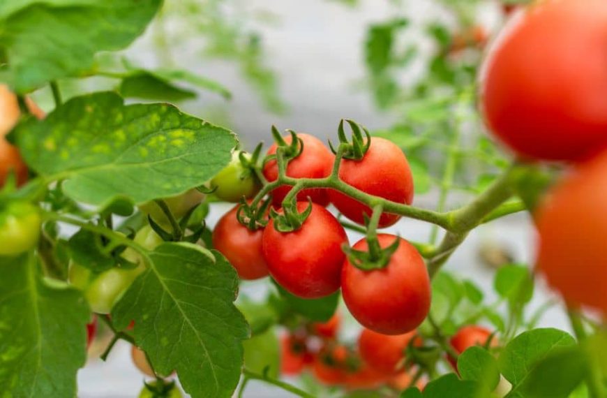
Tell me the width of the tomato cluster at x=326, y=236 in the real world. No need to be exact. 8 centimeters
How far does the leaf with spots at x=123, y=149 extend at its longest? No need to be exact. 7 centimeters
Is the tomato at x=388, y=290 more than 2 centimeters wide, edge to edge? yes
